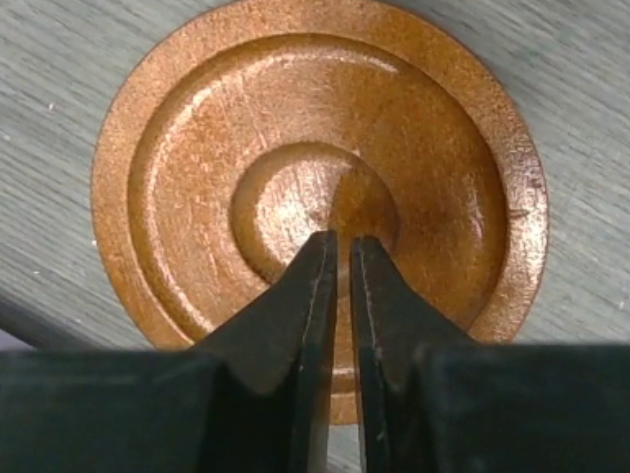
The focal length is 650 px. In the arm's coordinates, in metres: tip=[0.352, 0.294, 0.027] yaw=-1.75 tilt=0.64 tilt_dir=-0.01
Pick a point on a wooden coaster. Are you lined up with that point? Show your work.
Wooden coaster: at (288, 117)
Where the gripper would land, going straight down: (348, 227)
Gap right in the image ≈ -0.012 m
Gap up in the image ≈ 0.029 m
Image right, in the arm's axes = (cos(yaw), sin(yaw)) = (cos(-1.75), sin(-1.75)) = (-0.178, -0.984)
Image up, in the arm's axes = (-sin(yaw), cos(yaw)) = (0.984, -0.178)
Move = gap right × image right + gap up × image up = -0.012 × (-0.178, -0.984) + 0.029 × (0.984, -0.178) = (0.031, 0.007) m
Target = tip + move = (0.352, 0.294) + (0.031, 0.007) = (0.383, 0.301) m
Distance to move = √(0.031² + 0.007²) = 0.032 m
Lined up (within 0.02 m)? 0.032 ≥ 0.02, so no
